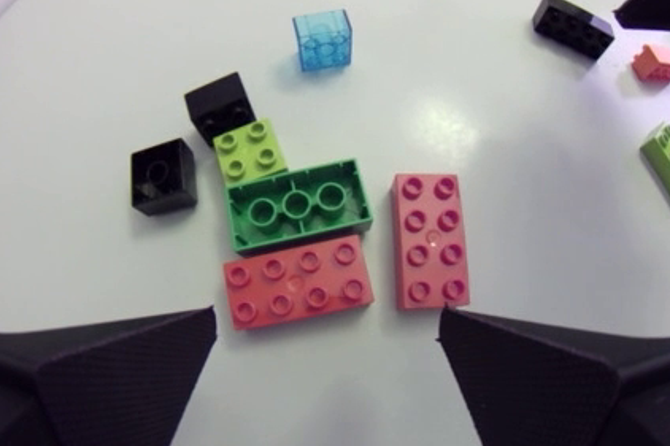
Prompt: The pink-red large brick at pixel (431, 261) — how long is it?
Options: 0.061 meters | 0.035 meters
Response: 0.061 meters

